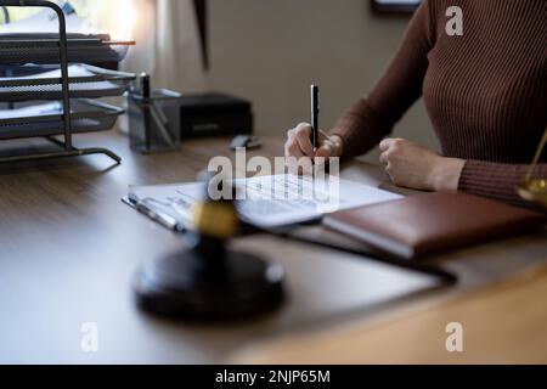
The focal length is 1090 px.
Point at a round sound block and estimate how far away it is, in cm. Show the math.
Location: (209, 287)
Edges: (135, 287), (282, 286)
Apparent size = √((282 − 135)² + (287 − 286)²) = 147 px
True size ≈ 11.8 cm
Depth = focal length × true size ÷ apparent size = 1090 × 11.8 ÷ 147 = 87.5 cm
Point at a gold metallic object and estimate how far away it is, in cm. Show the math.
Location: (215, 219)
Edges: (192, 210), (237, 226)
Apparent size = √((237 − 192)² + (226 − 210)²) = 48 px
True size ≈ 3.7 cm
Depth = focal length × true size ÷ apparent size = 1090 × 3.7 ÷ 48 = 84.0 cm
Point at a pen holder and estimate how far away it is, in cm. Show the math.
Location: (152, 122)
Edges: (152, 94), (153, 152)
Apparent size = √((153 − 152)² + (152 − 94)²) = 58 px
True size ≈ 8.2 cm
Depth = focal length × true size ÷ apparent size = 1090 × 8.2 ÷ 58 = 154.1 cm
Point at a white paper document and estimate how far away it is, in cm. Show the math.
Location: (265, 198)
Edges: (131, 201), (399, 196)
Apparent size = √((399 − 131)² + (201 − 196)²) = 268 px
True size ≈ 28.2 cm
Depth = focal length × true size ÷ apparent size = 1090 × 28.2 ÷ 268 = 114.7 cm
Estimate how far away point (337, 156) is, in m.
1.414
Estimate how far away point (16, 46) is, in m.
1.371
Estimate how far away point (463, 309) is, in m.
0.897
